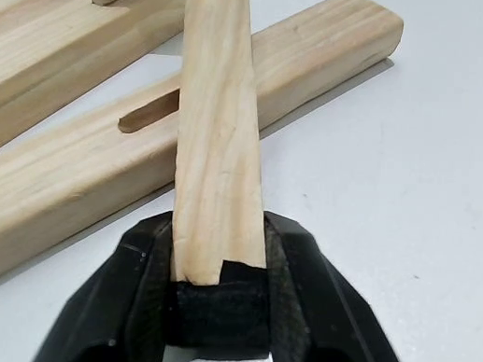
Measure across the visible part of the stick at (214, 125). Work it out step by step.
True size ≈ 2.7 cm
Endpoints: (179, 125), (257, 125)
Size in pixels = 257 - 179 = 78 px
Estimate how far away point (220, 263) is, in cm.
7.8
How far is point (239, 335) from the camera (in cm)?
7.4
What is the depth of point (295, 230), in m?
0.079
